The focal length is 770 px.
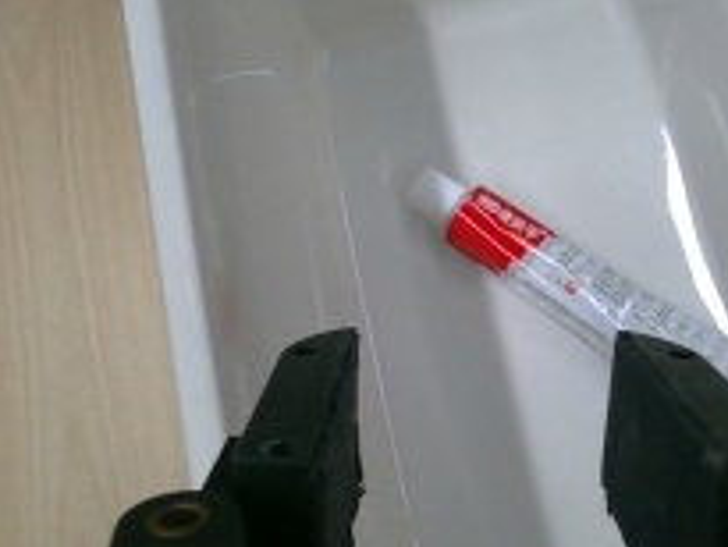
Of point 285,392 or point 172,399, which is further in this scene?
point 172,399

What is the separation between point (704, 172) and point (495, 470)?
0.12m

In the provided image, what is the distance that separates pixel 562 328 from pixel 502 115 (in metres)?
0.08

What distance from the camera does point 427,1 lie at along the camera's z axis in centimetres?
28.4

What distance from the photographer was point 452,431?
0.24 meters

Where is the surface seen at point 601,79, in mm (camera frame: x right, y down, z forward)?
(83, -67, 271)

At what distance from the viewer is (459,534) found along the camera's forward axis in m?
0.23

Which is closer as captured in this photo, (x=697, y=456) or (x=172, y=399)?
(x=697, y=456)

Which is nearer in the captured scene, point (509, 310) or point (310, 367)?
point (310, 367)

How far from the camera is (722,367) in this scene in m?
0.22

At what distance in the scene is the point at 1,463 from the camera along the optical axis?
0.898ft

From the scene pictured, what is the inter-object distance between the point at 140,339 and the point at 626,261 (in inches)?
6.68

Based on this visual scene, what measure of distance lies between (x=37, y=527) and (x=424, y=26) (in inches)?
8.82

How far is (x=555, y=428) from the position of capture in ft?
0.78

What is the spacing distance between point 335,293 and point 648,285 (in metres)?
0.10

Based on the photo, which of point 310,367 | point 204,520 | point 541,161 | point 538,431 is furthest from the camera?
point 541,161

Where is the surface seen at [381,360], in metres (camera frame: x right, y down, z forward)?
(0.006, 0.029, 0.257)

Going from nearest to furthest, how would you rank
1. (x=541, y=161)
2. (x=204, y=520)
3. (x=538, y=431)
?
(x=204, y=520) → (x=538, y=431) → (x=541, y=161)

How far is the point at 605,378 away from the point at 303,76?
15.0 centimetres

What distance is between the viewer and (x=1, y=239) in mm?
300

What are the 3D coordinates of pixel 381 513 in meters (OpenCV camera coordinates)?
(0.006, 0.077, 0.243)

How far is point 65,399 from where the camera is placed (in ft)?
0.91

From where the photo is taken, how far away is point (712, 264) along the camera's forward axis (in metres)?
0.24
